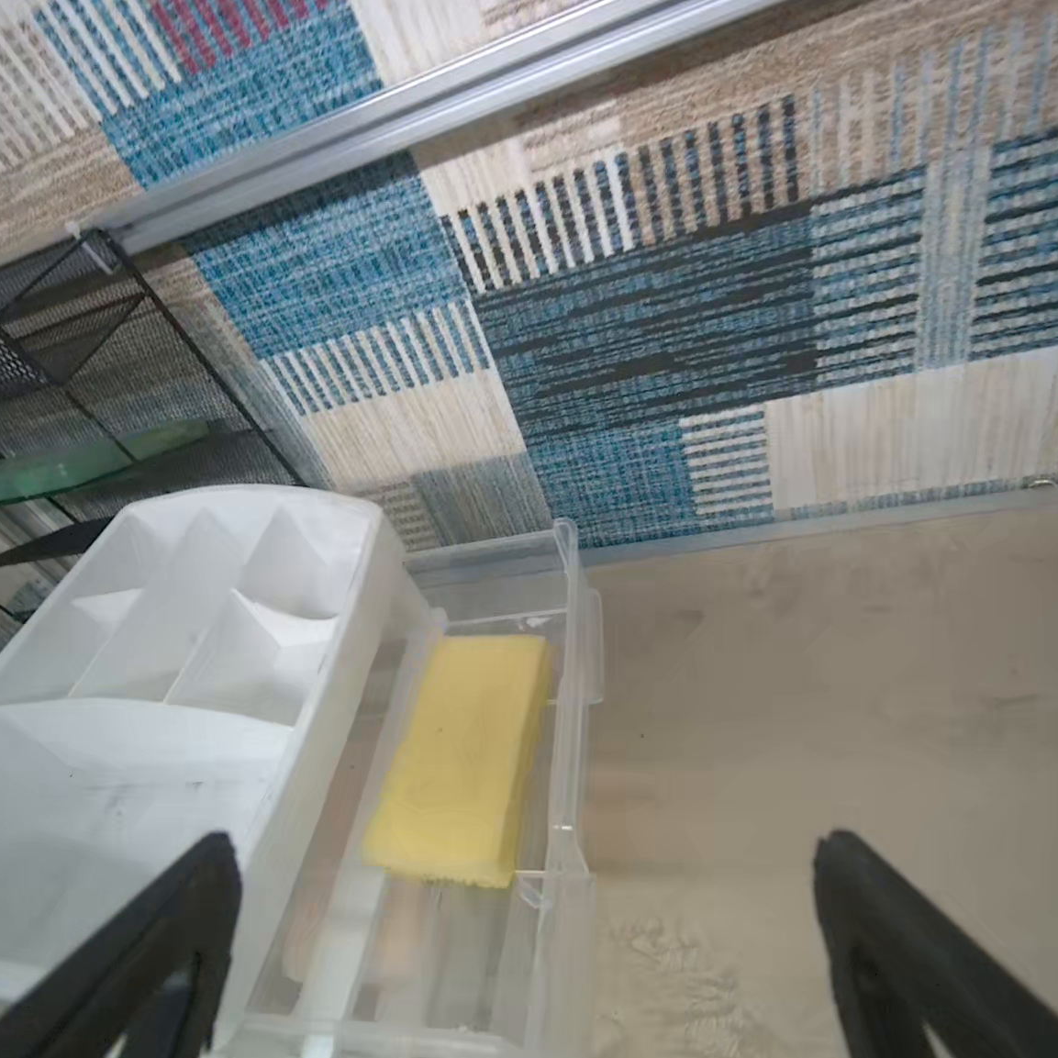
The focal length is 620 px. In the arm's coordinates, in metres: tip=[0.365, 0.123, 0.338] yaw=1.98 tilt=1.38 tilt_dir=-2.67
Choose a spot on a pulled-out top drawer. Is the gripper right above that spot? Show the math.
Pulled-out top drawer: at (568, 740)
Going straight down, the gripper lands: below the picture
Offset right in the picture: about -0.034 m
Offset up in the picture: about 0.127 m
Picture right, in the arm's axes = (cos(yaw), sin(yaw)) = (cos(1.98), sin(1.98)) = (-0.398, 0.917)
Picture up, in the arm's axes = (-sin(yaw), cos(yaw)) = (-0.917, -0.398)
Move = offset right * picture right + offset up * picture up = -0.034 * (-0.398, 0.917) + 0.127 * (-0.917, -0.398) = (-0.103, -0.082) m
Target = tip + move = (0.365, 0.123) + (-0.103, -0.082) = (0.262, 0.041) m
Length of the move = sqrt((-0.103)^2 + (-0.082)^2) = 0.132 m
Lined up (within 0.02 m)? 0.132 >= 0.02, so no
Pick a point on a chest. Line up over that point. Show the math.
Chest: at (66, 798)
Going straight down, the gripper lands: below the picture
Offset right in the picture: about -0.290 m
Offset up in the picture: about 0.123 m
Picture right, in the arm's axes = (cos(yaw), sin(yaw)) = (cos(1.98), sin(1.98)) = (-0.398, 0.917)
Picture up, in the arm's axes = (-sin(yaw), cos(yaw)) = (-0.917, -0.398)
Move = offset right * picture right + offset up * picture up = -0.290 * (-0.398, 0.917) + 0.123 * (-0.917, -0.398) = (0.003, -0.315) m
Target = tip + move = (0.365, 0.123) + (0.003, -0.315) = (0.368, -0.192) m
Length of the move = sqrt(0.003^2 + (-0.315)^2) = 0.315 m
Lined up before the move (within 0.02 m)? 0.315 >= 0.02, so no
